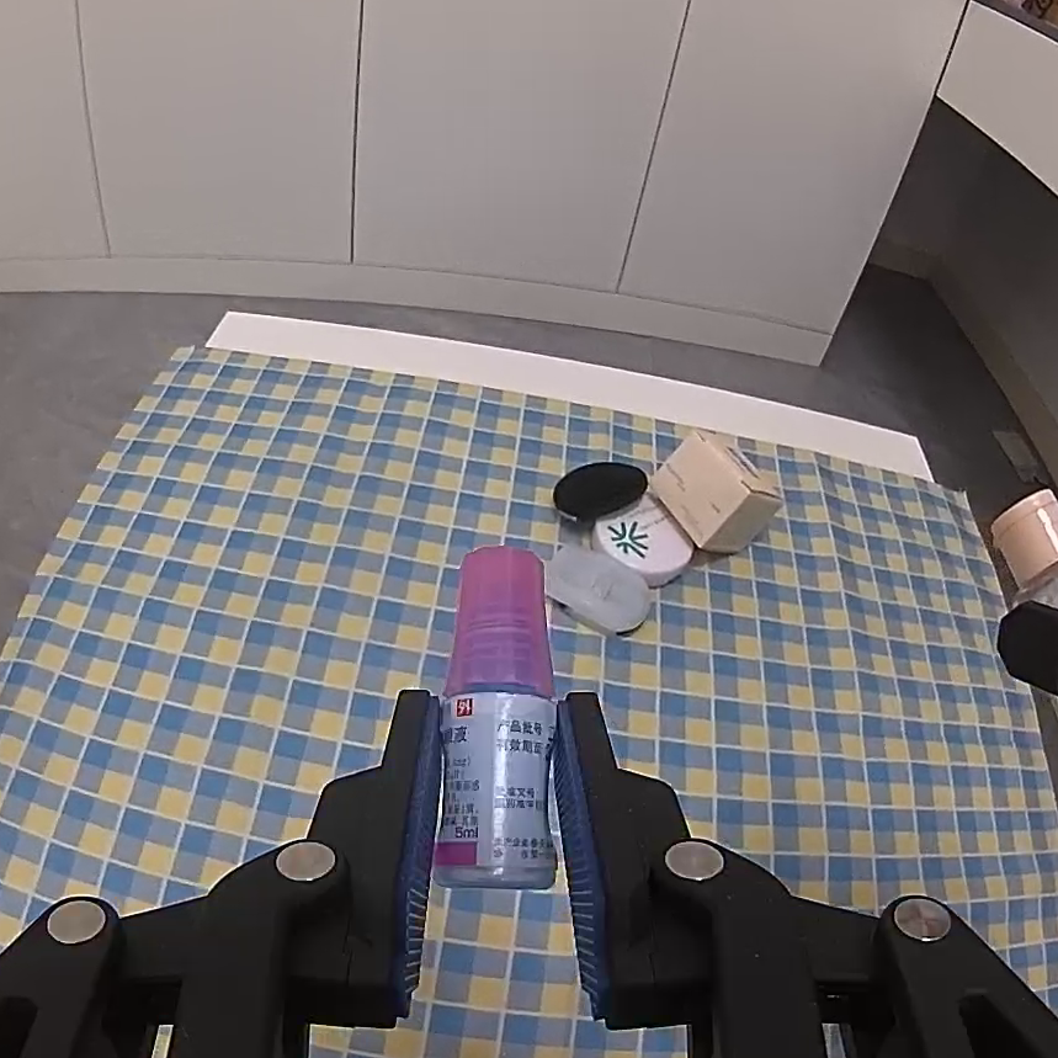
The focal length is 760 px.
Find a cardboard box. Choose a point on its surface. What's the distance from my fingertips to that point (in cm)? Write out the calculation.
Where the fingertips would meet: at (486, 723), depth: about 13.1 cm
Cardboard box: at (710, 487), depth: about 39.1 cm
Forward = object depth - fingertip depth = 39.1 - 13.1 = 26.0 cm
Right of the fingertips: about 11.9 cm
Down from the fingertips: about -5.6 cm
Total distance = sqrt(forward^2 + right^2 + down^2) = sqrt(26.0^2 + 11.9^2 + (-5.6)^2) = 29.1 cm
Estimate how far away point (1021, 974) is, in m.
0.266
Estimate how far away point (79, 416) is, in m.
1.067
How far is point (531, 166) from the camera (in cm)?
110.7
